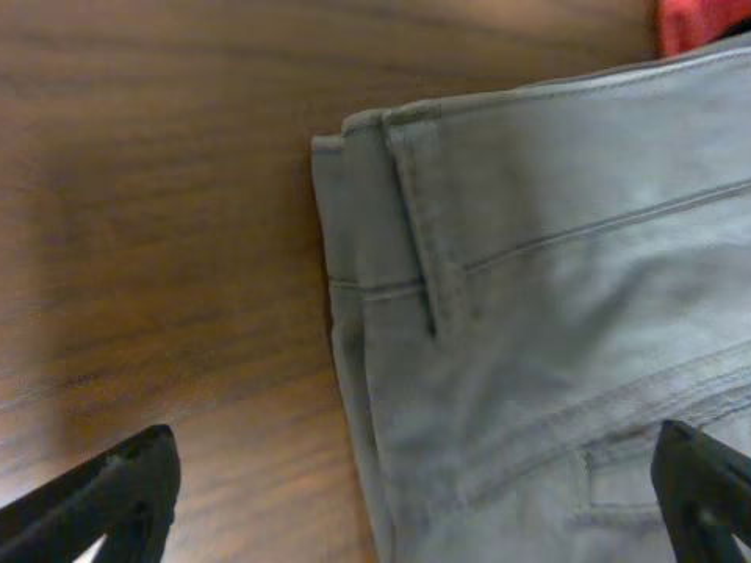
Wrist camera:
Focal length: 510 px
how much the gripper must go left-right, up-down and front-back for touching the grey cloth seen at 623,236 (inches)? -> 2.5 to the right, 0.8 up and 2.8 forward
